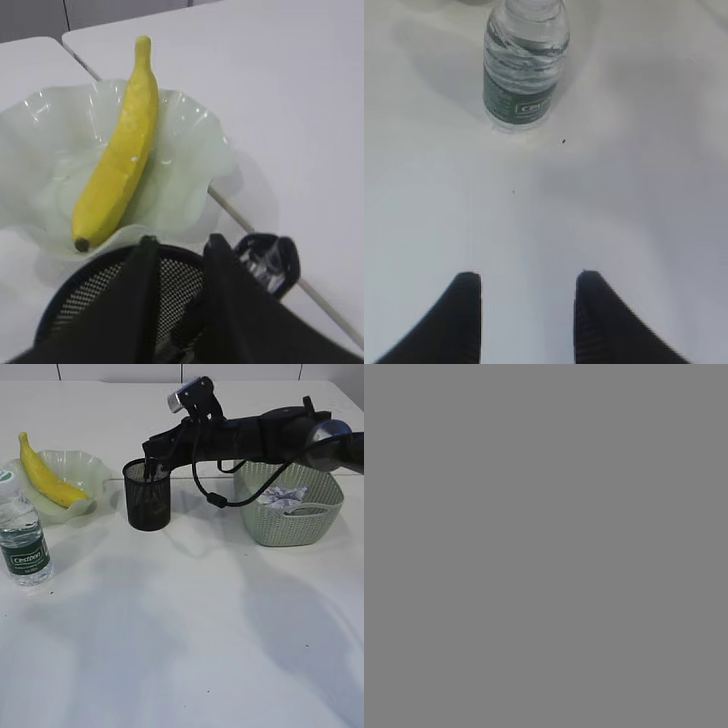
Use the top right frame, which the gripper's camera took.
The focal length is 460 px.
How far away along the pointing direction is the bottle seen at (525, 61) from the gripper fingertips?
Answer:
approximately 21.9 centimeters
